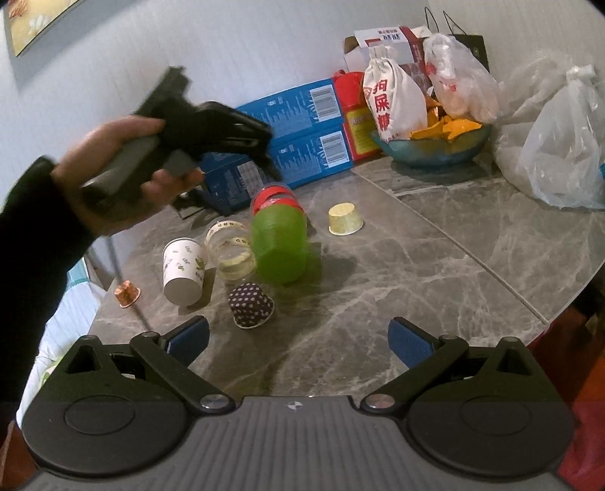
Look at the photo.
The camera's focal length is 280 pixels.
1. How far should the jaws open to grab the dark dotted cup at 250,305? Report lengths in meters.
About 0.042 m
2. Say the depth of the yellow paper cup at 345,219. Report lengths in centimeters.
About 36.4 cm
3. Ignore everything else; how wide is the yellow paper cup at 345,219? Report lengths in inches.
About 1.8 in
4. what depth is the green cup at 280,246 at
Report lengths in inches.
About 11.8 in
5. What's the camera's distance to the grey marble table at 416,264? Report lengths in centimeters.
About 28.1 cm
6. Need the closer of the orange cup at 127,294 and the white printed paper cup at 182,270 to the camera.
The white printed paper cup
